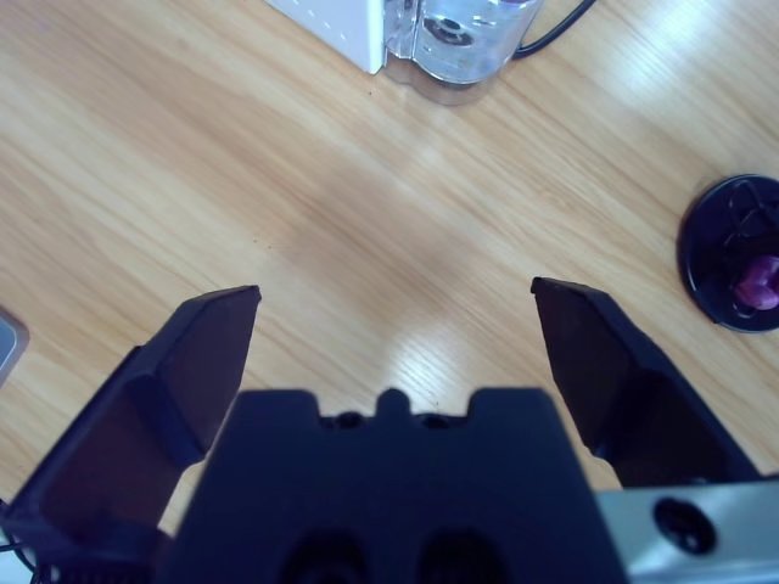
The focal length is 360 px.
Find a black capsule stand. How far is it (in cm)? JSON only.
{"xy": [732, 224], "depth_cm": 24.1}
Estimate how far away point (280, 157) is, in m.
0.238
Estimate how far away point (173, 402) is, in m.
0.077
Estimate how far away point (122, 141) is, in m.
0.233
